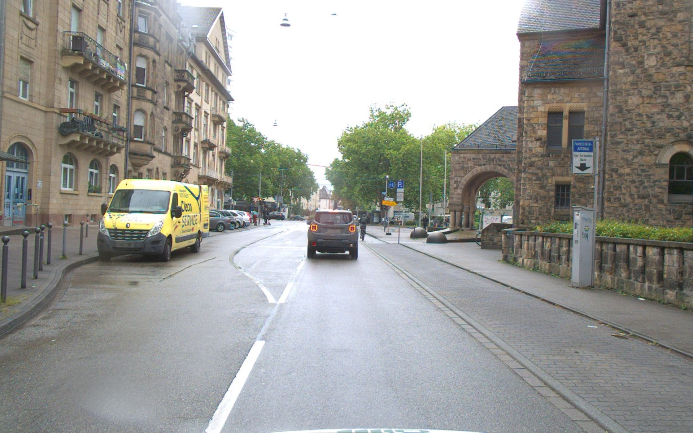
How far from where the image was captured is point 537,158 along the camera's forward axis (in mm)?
23814

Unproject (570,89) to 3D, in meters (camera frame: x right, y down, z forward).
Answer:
(8.75, -4.72, 23.38)

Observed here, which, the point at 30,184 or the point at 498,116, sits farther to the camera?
the point at 498,116

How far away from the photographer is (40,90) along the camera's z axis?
2754 cm

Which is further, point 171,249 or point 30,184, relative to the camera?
point 30,184

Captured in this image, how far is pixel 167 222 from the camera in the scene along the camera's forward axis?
17453 millimetres

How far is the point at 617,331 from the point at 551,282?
18.5ft

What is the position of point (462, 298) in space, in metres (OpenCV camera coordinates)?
(2.03, 1.50, 10.73)

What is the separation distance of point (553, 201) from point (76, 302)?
62.1ft

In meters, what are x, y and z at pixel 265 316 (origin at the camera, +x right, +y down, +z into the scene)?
(-1.30, 1.47, 8.69)

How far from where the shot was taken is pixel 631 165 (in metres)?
20.4

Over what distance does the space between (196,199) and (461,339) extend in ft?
52.5

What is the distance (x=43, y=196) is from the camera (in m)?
27.8

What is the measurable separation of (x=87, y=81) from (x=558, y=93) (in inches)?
959

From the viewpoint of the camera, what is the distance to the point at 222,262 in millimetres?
17695

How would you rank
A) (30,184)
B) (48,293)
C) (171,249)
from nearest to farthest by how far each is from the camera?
1. (48,293)
2. (171,249)
3. (30,184)

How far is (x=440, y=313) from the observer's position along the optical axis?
9.25 meters

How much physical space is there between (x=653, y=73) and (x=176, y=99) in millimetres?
41676

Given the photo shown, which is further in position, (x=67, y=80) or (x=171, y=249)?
(x=67, y=80)

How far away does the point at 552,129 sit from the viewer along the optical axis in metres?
23.9

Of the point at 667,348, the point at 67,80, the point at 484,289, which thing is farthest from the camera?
the point at 67,80

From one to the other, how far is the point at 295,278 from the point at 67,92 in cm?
2225

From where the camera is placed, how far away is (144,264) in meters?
16.4
